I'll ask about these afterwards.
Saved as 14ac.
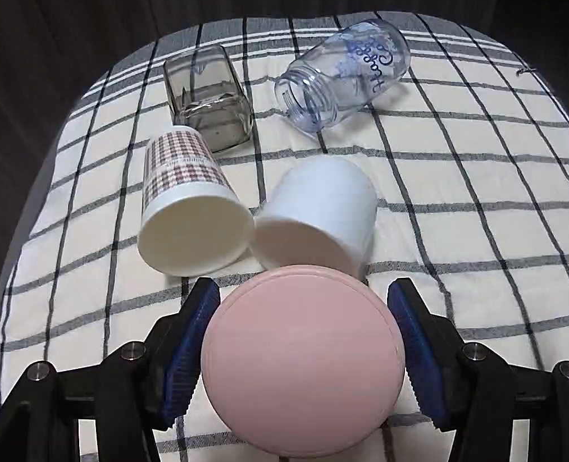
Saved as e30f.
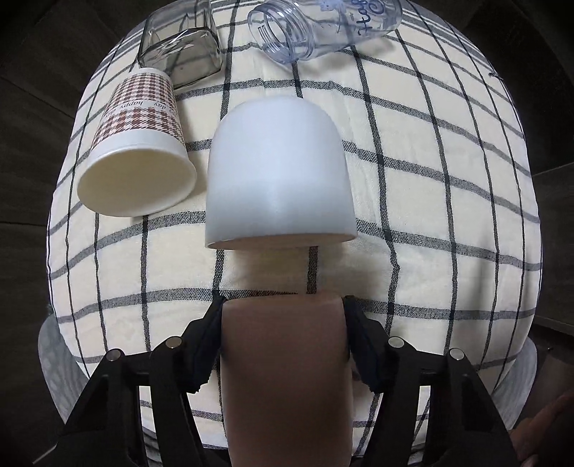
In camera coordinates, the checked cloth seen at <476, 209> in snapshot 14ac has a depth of 24.4 cm.
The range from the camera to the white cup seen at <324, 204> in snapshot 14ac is 18.4 cm.
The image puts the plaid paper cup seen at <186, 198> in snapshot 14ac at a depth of 18.2 cm.
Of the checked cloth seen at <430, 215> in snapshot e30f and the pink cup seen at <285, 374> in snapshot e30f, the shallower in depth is the pink cup.
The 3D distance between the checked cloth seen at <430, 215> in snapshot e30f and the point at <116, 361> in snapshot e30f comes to 19.5 cm.
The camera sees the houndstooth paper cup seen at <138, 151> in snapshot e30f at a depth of 7.7 cm.
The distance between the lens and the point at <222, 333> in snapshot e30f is 9.2 cm.
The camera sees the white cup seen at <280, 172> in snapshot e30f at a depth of 7.2 cm.
